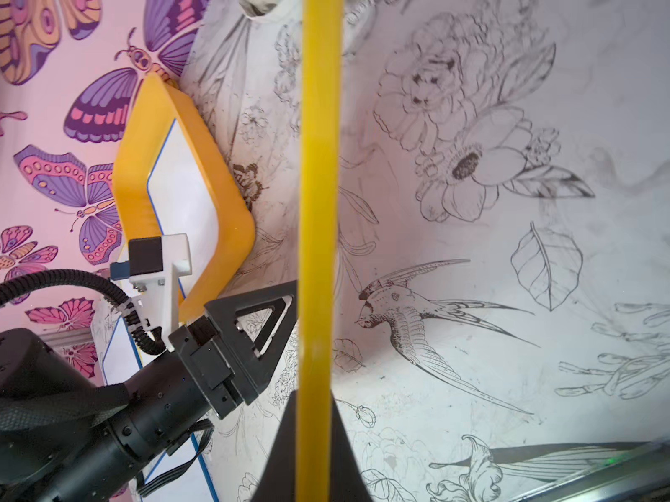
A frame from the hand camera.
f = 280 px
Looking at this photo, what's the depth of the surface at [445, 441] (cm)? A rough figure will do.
Roughly 26 centimetres.
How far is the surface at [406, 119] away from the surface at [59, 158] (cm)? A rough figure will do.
The distance is about 63 centimetres.
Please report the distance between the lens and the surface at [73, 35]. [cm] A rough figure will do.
Close to 39 centimetres.
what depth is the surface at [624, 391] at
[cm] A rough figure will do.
Maybe 20 centimetres.
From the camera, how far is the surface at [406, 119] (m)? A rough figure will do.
Close to 0.28 metres.
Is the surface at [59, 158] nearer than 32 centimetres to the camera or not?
Nope
